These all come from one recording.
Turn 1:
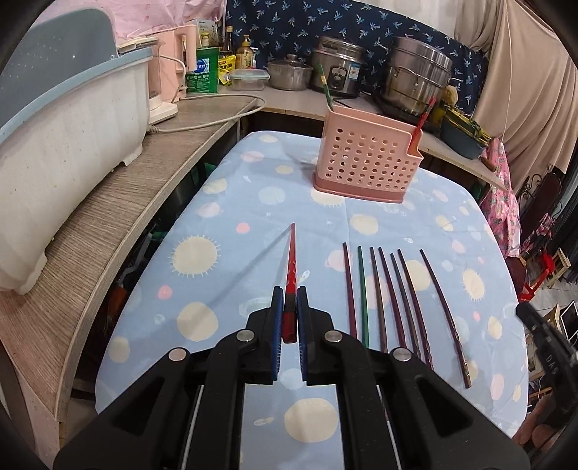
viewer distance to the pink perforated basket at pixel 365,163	34 cm.
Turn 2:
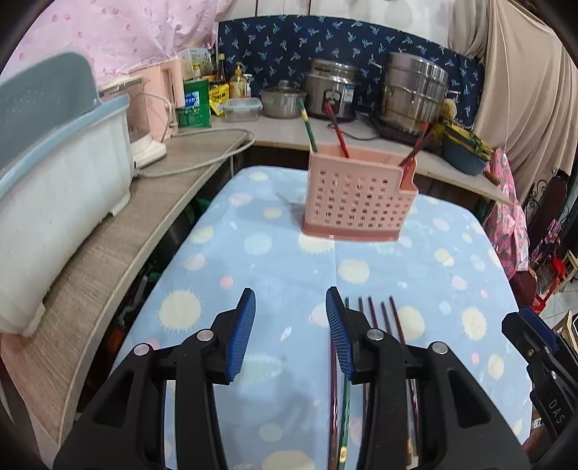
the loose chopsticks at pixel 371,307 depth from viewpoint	28 cm.
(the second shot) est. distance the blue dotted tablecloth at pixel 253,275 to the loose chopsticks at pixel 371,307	18 cm.
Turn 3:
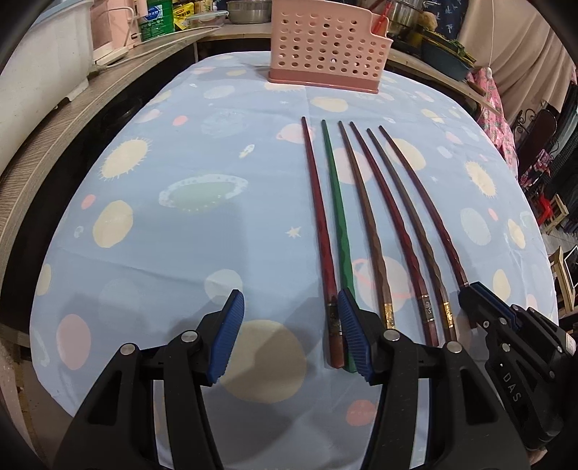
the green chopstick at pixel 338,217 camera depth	16 cm.
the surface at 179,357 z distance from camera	6 cm.
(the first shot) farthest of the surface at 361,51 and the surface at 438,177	The surface at 361,51.
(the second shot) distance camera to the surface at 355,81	73 cm.
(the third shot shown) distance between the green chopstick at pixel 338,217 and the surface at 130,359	15 cm.
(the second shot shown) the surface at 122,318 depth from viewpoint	40 cm.
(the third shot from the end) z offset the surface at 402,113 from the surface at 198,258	43 cm.
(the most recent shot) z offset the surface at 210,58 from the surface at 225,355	28 cm.
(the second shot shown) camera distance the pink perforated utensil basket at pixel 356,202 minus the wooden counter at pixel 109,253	10 cm.
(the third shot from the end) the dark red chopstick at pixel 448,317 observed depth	25 cm.
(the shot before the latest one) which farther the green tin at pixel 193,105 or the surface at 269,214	The green tin at pixel 193,105.
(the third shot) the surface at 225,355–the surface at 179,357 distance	2 cm.
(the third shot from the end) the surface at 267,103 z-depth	61 cm.
